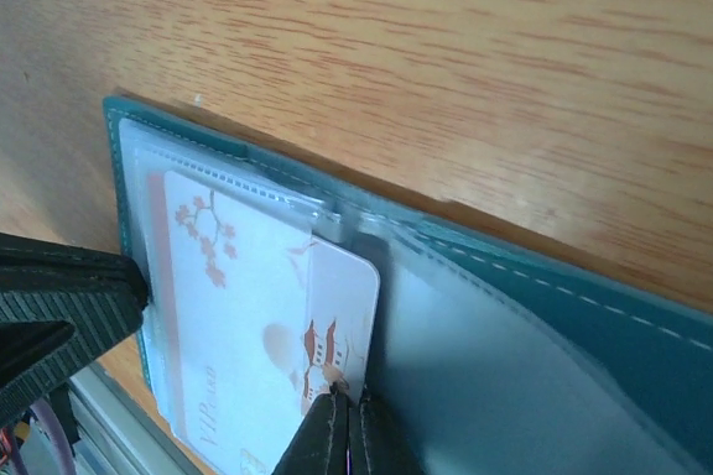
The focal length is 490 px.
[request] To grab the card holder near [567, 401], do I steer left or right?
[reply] Going by the photo, right.
